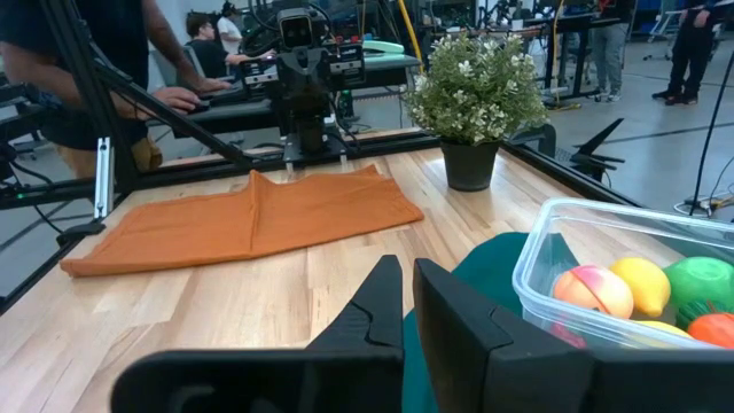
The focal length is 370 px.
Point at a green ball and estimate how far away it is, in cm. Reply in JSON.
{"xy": [703, 281], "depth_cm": 28.2}
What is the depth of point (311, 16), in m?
0.551
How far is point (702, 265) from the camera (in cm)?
29.3
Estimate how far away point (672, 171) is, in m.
2.199
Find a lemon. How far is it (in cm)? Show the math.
Pixel: (642, 285)
Edge pixels: (628, 256), (662, 311)
Span in pixels = √((662 − 628)² + (311 − 256)²) = 65 px
Real span ≈ 4.8 cm
Distance = focal length × real span ÷ span in pixels = 370 × 4.8 ÷ 65 = 27.3 cm
